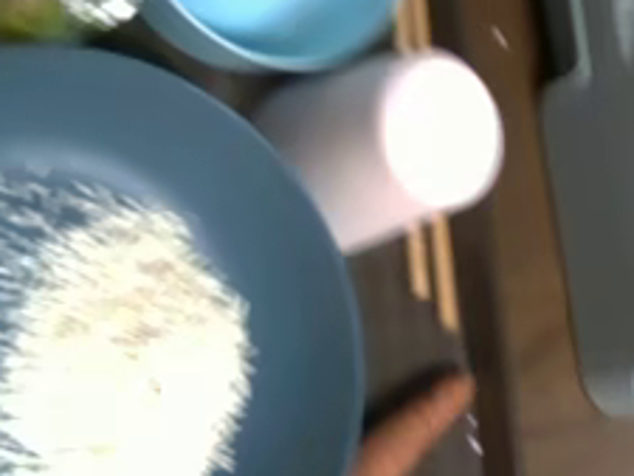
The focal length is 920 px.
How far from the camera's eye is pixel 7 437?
1.004ft

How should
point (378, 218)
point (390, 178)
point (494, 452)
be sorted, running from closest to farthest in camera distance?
point (390, 178), point (378, 218), point (494, 452)

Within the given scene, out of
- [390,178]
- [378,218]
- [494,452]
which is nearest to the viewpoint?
[390,178]

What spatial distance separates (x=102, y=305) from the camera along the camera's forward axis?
0.329 m

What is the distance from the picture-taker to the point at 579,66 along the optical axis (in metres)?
0.443

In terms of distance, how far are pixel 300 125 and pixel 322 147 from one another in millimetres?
18

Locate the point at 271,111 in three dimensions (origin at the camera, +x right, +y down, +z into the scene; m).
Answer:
(-0.017, -0.050, 0.365)

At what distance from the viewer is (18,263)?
31.8 centimetres

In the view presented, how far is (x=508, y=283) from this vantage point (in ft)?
1.456

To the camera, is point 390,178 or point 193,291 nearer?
point 390,178

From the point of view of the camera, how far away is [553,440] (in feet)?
1.460

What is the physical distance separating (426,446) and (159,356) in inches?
4.71

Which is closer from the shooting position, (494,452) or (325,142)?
(325,142)

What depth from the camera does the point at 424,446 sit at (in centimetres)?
37.6

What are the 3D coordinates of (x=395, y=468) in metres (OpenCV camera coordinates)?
(0.032, 0.092, 0.365)

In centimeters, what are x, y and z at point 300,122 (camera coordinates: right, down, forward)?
(-0.5, -4.3, 34.4)

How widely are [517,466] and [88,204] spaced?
0.720 ft

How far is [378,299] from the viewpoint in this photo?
0.397 m

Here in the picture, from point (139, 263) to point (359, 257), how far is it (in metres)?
0.100

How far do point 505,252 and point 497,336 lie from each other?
50 mm

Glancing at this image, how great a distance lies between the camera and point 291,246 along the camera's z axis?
343 millimetres

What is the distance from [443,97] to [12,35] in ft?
0.470
